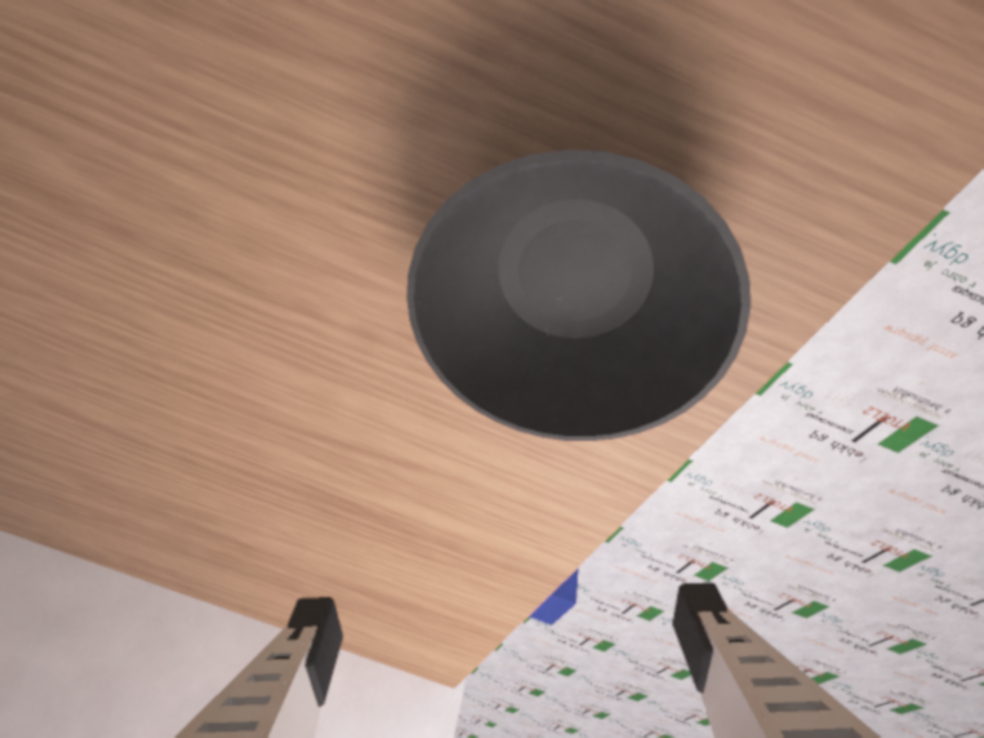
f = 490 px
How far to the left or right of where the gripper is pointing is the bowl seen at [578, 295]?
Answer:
Probably 3.8 centimeters to the right.
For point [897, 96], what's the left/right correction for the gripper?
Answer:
Something like 13.0 centimeters to the right.
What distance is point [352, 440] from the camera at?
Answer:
Roughly 33.0 centimeters.
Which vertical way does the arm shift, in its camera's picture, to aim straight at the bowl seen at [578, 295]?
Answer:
Needs to go up.
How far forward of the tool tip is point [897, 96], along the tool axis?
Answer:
10.2 centimeters in the pointing direction.
